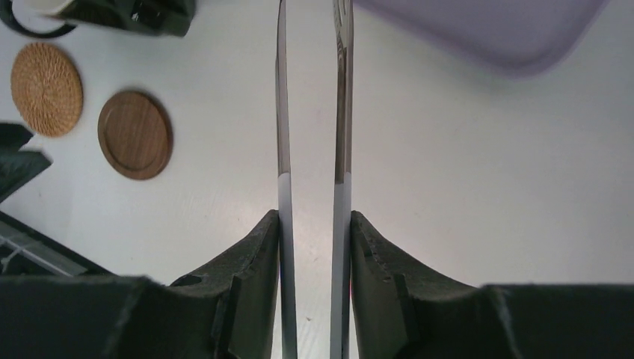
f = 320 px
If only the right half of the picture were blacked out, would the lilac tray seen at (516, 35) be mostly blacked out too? yes
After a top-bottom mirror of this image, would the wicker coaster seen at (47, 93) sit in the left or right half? left
